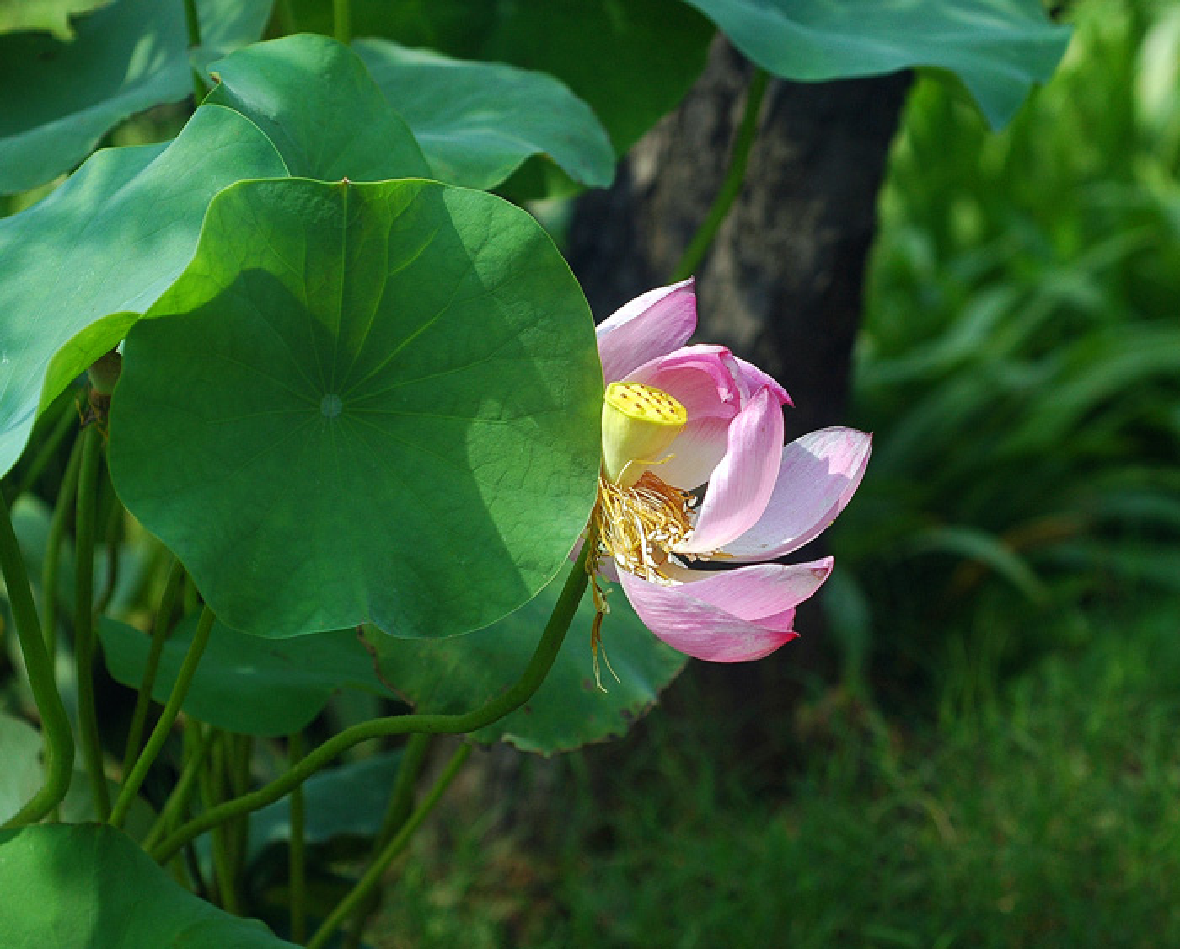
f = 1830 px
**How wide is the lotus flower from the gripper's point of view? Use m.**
0.151 meters

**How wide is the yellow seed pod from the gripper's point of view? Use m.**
0.028 meters

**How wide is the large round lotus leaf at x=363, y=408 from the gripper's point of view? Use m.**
0.196 meters

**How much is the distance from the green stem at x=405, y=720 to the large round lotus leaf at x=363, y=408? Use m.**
0.127 meters

